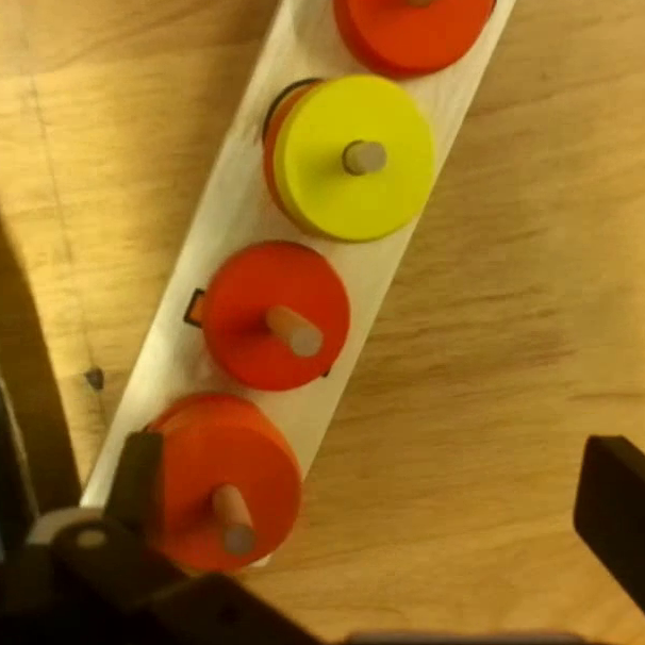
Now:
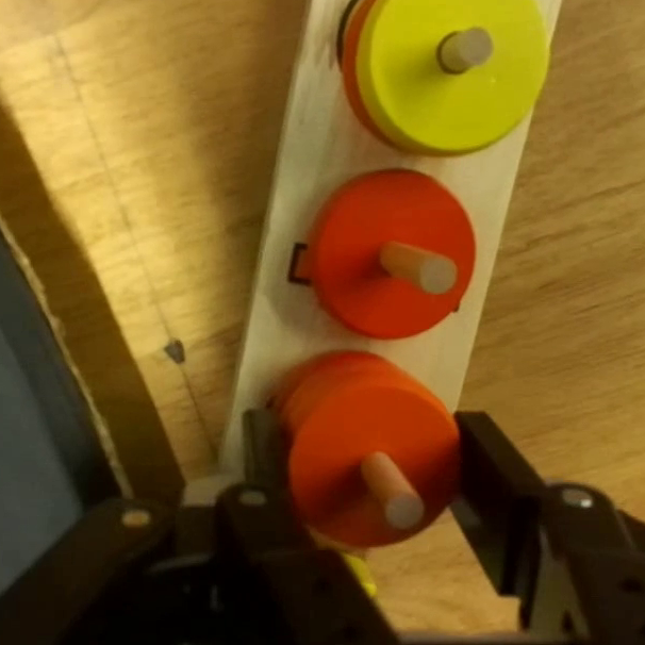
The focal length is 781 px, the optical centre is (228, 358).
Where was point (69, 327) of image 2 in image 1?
[2, 342]
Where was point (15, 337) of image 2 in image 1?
out of view
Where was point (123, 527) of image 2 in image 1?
on the gripper
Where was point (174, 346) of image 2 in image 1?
[94, 373]
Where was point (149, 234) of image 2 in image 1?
[88, 269]
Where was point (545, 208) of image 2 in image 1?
[439, 302]
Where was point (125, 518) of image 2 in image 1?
on the gripper
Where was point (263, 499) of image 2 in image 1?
on the gripper
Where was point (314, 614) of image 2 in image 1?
on the gripper
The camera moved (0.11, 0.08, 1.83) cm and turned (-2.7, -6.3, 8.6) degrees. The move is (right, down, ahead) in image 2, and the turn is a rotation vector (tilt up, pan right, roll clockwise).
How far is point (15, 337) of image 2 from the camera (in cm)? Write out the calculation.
Match in image 1: out of view, so can't triangulate
Depth: about 14.2 cm
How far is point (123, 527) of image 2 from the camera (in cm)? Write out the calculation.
Match in image 1: it moves with the camera, so can't triangulate
Depth: about 11.5 cm
